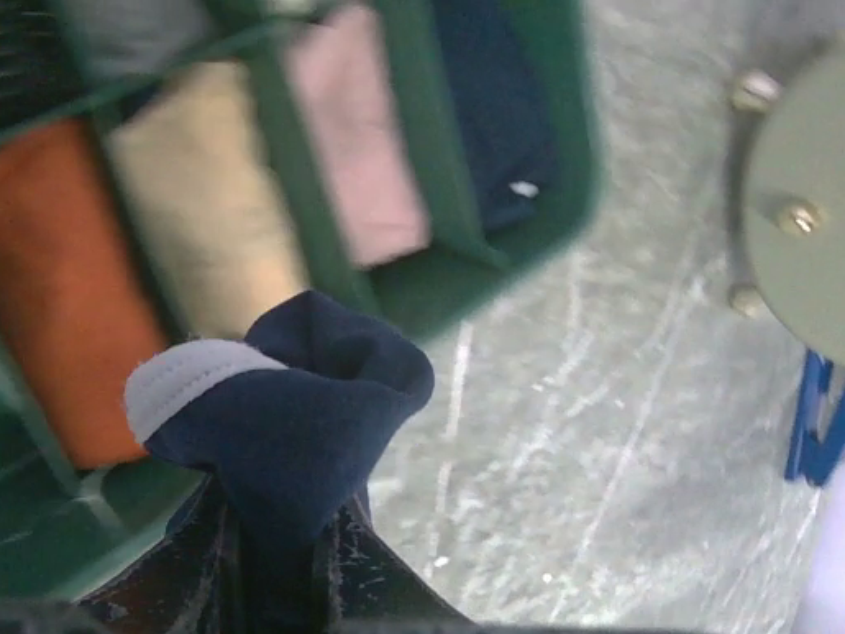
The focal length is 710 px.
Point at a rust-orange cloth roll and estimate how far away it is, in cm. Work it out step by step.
Position in the image: (17, 206)
Endpoints: (1, 331), (134, 271)
Size in the image = √((134 - 1)² + (331 - 271)²) = 146 px
Real size ≈ 4.5 cm
Distance from the camera = focal length × real size / size in the image = 710 × 4.5 / 146 = 21.9 cm
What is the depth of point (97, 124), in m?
0.209
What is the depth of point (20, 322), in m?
0.215
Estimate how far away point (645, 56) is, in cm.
42.2
